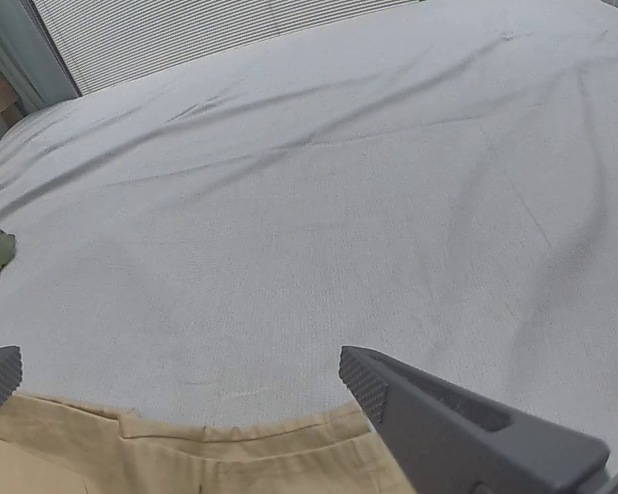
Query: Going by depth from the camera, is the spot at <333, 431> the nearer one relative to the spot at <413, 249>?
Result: Yes.
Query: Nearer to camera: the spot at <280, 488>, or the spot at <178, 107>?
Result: spot at <280, 488>
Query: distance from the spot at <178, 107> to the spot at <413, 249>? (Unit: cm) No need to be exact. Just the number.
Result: 57
